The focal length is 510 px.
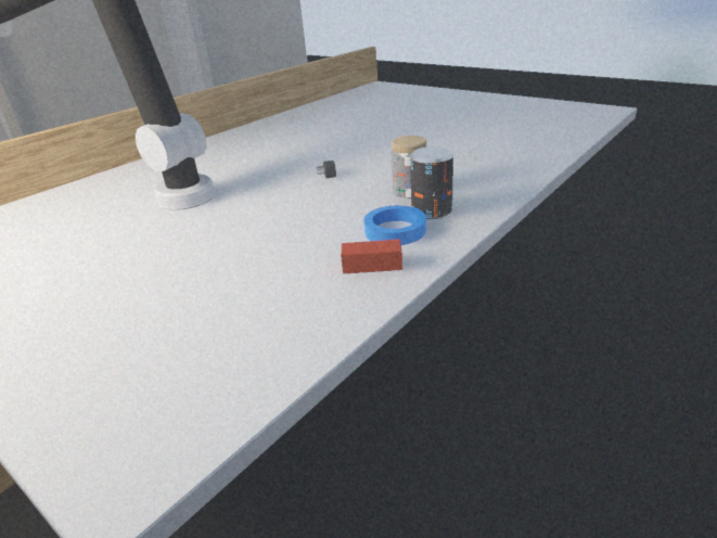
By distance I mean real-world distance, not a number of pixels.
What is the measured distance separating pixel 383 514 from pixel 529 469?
14.37 inches

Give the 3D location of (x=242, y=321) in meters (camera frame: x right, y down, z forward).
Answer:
(-0.153, 0.070, 0.687)

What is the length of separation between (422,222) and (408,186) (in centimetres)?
14.9

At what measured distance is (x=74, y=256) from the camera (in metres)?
0.883

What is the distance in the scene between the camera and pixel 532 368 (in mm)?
1491

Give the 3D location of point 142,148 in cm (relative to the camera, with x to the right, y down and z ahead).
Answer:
(-40.6, -22.9, 98.3)

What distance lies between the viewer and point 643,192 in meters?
2.448

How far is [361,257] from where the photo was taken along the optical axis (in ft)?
2.469

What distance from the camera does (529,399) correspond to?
4.557ft

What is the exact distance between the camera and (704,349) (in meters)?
1.496

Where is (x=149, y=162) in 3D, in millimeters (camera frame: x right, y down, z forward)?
(-398, -204, 993)

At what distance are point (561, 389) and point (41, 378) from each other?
4.085ft

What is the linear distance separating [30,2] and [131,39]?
6.76 inches

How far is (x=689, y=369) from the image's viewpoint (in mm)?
1435

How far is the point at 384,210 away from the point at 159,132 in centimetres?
43.4

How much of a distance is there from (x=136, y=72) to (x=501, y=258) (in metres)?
1.501

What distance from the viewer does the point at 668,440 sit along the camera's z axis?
1238mm

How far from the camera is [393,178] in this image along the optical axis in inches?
38.64
